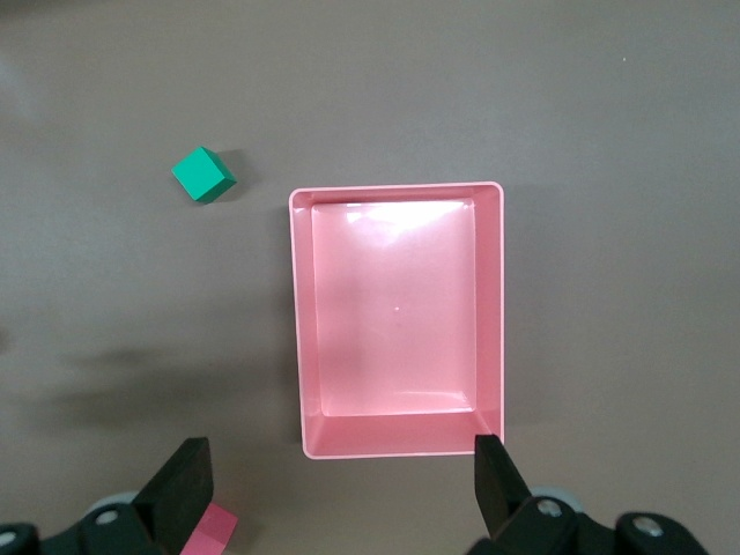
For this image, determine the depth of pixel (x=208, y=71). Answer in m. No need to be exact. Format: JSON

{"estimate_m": 0.58}

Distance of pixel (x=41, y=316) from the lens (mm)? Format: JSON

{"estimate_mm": 620}

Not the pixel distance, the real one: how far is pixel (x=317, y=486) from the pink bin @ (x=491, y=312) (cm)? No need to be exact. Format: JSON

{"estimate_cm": 36}

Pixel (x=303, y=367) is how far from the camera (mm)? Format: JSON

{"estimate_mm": 541}

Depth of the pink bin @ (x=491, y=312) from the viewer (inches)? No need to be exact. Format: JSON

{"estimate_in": 22}

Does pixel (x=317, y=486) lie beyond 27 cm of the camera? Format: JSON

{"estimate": true}

